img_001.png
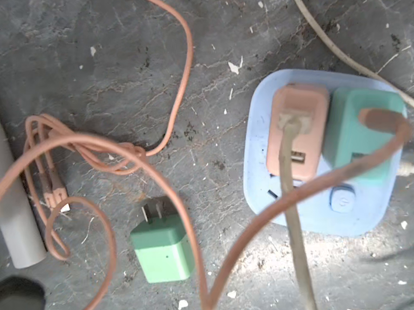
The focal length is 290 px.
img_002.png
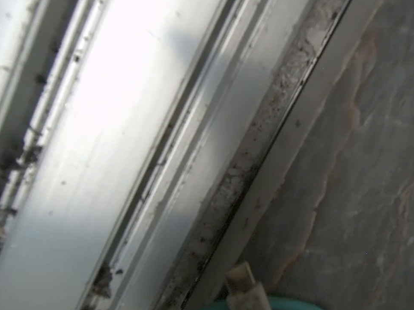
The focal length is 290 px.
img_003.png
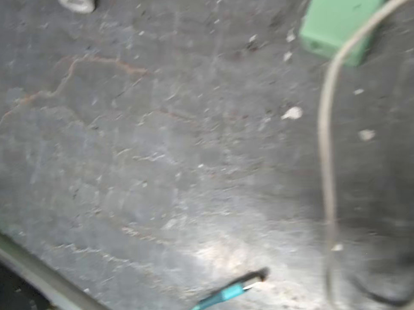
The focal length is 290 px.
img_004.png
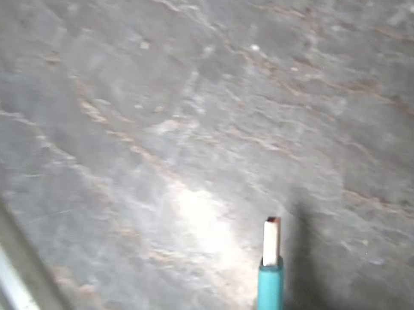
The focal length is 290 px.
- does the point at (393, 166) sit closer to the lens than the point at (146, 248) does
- Yes
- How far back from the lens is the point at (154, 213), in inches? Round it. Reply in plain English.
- Looks like 5 inches.
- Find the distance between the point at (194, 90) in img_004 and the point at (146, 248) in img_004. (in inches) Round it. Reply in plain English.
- It comes to 3 inches.
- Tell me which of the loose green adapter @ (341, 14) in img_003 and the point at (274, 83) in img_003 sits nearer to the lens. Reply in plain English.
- The loose green adapter @ (341, 14) in img_003, I think.
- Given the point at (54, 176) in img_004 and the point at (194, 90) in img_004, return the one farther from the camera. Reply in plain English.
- It's the point at (54, 176) in img_004.
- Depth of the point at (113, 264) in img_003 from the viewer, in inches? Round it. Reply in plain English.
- I'd estimate 10 inches.
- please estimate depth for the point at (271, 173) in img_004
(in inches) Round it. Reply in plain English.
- Around 4 inches.
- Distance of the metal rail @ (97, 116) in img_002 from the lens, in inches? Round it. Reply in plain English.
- That's 3 inches.
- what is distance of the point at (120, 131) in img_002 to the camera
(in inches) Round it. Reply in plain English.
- I'd say 3 inches.
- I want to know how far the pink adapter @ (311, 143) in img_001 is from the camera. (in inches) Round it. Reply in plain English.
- Roughly 5 inches.
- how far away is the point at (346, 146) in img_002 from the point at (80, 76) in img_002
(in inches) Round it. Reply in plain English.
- Estimated: 3 inches.
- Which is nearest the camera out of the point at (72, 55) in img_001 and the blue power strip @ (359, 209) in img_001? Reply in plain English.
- The blue power strip @ (359, 209) in img_001 is nearer the lens.
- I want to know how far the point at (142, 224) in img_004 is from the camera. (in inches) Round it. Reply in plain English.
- I'd estimate 5 inches.
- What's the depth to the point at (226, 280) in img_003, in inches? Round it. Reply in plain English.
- Roughly 8 inches.
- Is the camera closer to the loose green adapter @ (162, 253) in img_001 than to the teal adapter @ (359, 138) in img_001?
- No
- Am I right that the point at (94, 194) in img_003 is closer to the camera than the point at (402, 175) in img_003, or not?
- No
